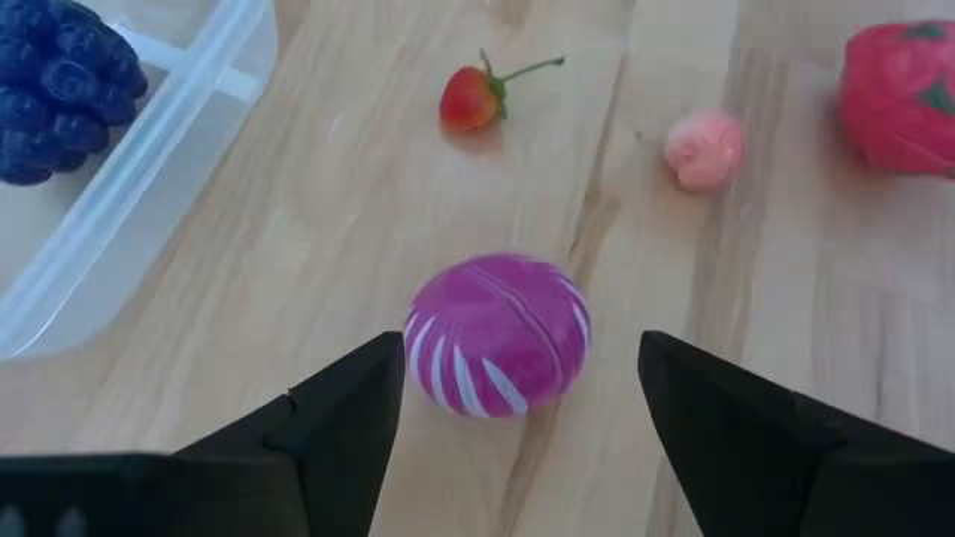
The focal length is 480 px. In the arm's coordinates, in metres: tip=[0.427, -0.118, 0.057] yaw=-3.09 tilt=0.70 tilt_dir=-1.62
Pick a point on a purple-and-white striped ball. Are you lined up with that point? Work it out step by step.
Purple-and-white striped ball: at (497, 334)
Going straight down, the gripper lands at: (515, 368)
Offset right in the image ≈ -0.005 m
Offset up in the image ≈ 0.008 m
Image right, in the arm's axes = (cos(yaw), sin(yaw)) = (cos(-3.09), sin(-3.09)) = (-0.999, -0.052)
Image up, in the arm's axes = (-sin(yaw), cos(yaw)) = (0.052, -0.999)
Move = offset right × image right + offset up × image up = -0.005 × (-0.999, -0.052) + 0.008 × (0.052, -0.999) = (0.005, -0.008) m
Target = tip + move = (0.427, -0.118) + (0.005, -0.008) = (0.432, -0.126) m
Length of the move = √(0.005² + (-0.008)²) = 0.009 m
Lined up (within 0.02 m)? 0.009 < 0.02, so yes
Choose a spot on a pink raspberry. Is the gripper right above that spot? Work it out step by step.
Pink raspberry: at (702, 148)
Going straight down, the gripper lands at: (515, 368)
Offset right in the image ≈ 0.073 m
Offset up in the image ≈ 0.084 m
Image right, in the arm's axes = (cos(yaw), sin(yaw)) = (cos(-3.09), sin(-3.09)) = (-0.999, -0.052)
Image up, in the arm's axes = (-sin(yaw), cos(yaw)) = (0.052, -0.999)
Move = offset right × image right + offset up × image up = 0.073 × (-0.999, -0.052) + 0.084 × (0.052, -0.999) = (-0.069, -0.088) m
Target = tip + move = (0.427, -0.118) + (-0.069, -0.088) = (0.358, -0.206) m
Length of the move = √((-0.069)² + (-0.088)²) = 0.112 m
Lined up (within 0.02 m)? 0.112 ≥ 0.02, so no
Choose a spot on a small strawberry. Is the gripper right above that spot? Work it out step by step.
Small strawberry: at (470, 97)
Going straight down, the gripper lands at: (515, 368)
Offset right in the image ≈ -0.011 m
Offset up in the image ≈ 0.108 m
Image right, in the arm's axes = (cos(yaw), sin(yaw)) = (cos(-3.09), sin(-3.09)) = (-0.999, -0.052)
Image up, in the arm's axes = (-sin(yaw), cos(yaw)) = (0.052, -0.999)
Move = offset right × image right + offset up × image up = -0.011 × (-0.999, -0.052) + 0.108 × (0.052, -0.999) = (0.017, -0.107) m
Target = tip + move = (0.427, -0.118) + (0.017, -0.107) = (0.444, -0.225) m
Length of the move = √(0.017² + (-0.107)²) = 0.108 m
Lined up (within 0.02 m)? 0.108 ≥ 0.02, so no
